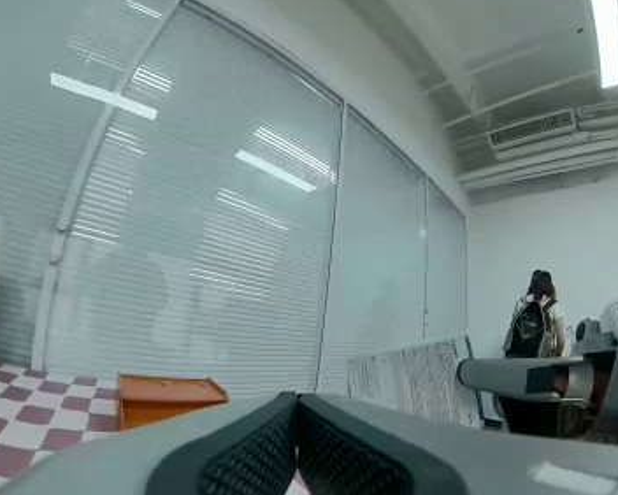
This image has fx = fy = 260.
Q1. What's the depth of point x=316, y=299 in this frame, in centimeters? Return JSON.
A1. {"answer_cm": 122.7}

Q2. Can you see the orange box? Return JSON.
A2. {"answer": true}

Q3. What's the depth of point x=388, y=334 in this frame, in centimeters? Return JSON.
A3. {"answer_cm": 156.9}

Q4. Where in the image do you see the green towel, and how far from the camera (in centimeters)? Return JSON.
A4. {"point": null, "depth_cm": null}

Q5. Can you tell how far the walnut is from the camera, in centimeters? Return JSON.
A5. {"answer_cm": null}

